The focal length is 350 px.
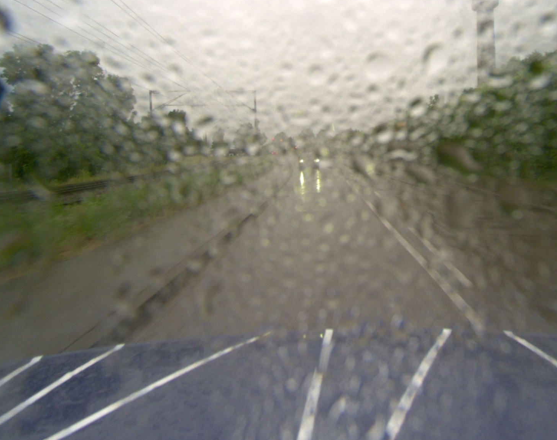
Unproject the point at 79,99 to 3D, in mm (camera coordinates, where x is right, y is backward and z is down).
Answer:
(-12470, -23370, -7847)

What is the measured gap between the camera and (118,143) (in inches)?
1279

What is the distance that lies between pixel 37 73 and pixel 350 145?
4699 cm

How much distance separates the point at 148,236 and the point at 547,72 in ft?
38.2

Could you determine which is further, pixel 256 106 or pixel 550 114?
pixel 256 106

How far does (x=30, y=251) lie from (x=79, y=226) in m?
1.55

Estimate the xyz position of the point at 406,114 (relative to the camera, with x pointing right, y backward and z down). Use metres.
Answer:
(11.15, -27.77, -9.00)

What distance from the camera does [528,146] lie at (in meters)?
10.7

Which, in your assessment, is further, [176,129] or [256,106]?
[176,129]

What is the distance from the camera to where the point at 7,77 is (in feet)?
73.0

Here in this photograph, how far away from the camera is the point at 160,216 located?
27.8 feet

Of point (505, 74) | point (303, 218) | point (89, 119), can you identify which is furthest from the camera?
point (505, 74)

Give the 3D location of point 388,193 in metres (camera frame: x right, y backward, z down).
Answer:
(4.10, -12.44, -0.95)

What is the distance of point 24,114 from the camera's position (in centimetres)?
2225

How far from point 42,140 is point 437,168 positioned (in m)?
23.8

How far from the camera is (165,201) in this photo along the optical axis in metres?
8.64

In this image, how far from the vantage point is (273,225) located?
8.15m

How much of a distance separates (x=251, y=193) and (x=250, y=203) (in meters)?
2.30

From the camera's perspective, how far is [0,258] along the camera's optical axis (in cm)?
475

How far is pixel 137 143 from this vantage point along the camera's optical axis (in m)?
42.1

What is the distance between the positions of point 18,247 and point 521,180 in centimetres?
1384

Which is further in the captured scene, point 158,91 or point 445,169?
point 158,91

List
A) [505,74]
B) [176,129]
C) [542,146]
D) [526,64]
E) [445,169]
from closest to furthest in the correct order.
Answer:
[542,146] < [445,169] < [526,64] < [505,74] < [176,129]
